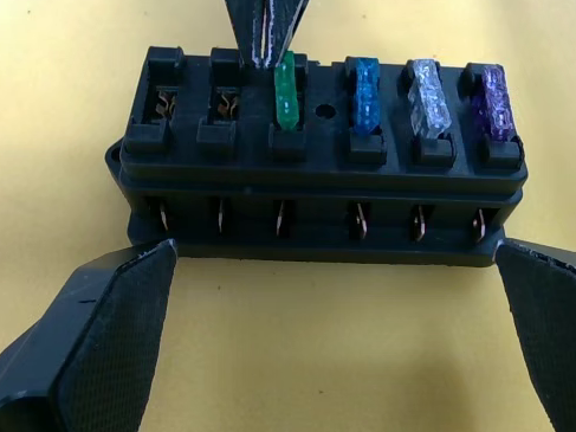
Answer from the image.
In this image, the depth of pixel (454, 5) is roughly 170 mm.
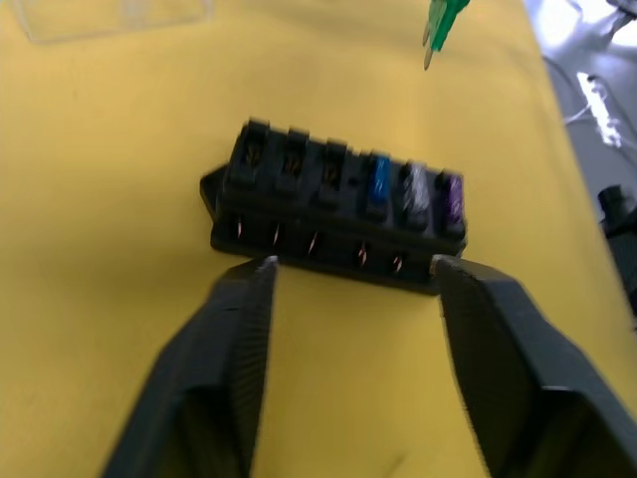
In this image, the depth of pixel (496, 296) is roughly 70 mm.
